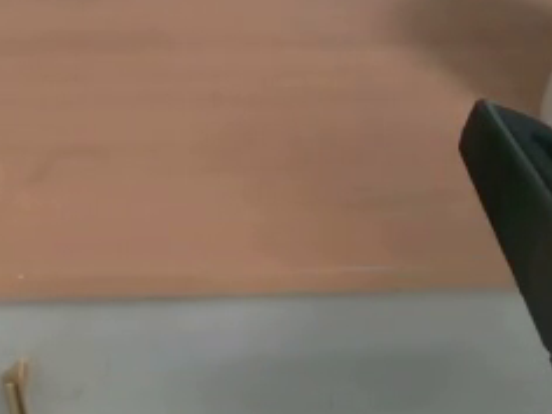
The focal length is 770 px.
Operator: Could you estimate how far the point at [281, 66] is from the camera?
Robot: 57.6 centimetres
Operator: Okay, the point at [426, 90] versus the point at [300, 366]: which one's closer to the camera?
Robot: the point at [300, 366]
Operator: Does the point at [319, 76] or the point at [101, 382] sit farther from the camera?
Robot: the point at [319, 76]
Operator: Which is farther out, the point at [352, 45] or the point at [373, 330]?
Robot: the point at [352, 45]
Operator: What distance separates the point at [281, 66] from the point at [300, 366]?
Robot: 22.4 centimetres
